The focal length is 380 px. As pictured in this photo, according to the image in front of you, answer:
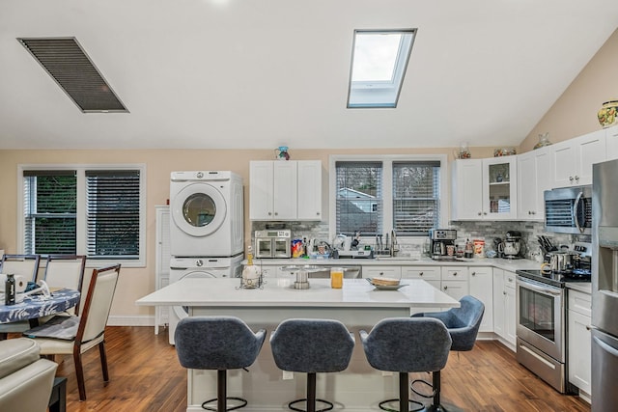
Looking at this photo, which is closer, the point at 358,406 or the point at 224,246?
the point at 358,406

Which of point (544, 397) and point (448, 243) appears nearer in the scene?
point (544, 397)

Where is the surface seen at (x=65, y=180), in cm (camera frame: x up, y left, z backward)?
(35, 337, -527)

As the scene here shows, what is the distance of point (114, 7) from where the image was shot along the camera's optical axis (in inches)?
130

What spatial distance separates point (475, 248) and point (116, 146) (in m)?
4.90

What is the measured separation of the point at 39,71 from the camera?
402 centimetres

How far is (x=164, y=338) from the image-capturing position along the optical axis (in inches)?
179

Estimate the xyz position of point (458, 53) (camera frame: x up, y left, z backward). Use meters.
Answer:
(1.50, -1.46, -3.75)

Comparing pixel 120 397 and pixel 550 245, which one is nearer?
pixel 120 397

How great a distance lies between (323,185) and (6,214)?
14.3ft

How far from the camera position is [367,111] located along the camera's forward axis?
450 cm

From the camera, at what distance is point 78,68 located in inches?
156

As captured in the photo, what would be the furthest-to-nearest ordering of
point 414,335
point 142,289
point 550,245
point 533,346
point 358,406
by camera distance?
point 142,289 → point 550,245 → point 533,346 → point 358,406 → point 414,335

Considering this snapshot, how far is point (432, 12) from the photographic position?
3.32 metres

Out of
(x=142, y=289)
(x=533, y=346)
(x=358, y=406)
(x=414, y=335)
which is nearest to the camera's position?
(x=414, y=335)

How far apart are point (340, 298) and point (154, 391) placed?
1874 mm

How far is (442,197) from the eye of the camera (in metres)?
5.09

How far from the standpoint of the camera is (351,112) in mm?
4516

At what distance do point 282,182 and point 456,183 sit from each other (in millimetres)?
2191

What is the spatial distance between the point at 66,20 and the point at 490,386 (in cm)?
492

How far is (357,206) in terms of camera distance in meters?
5.21

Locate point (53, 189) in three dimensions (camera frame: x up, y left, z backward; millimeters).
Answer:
(227, 3534, -5285)

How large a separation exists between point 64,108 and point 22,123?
72cm
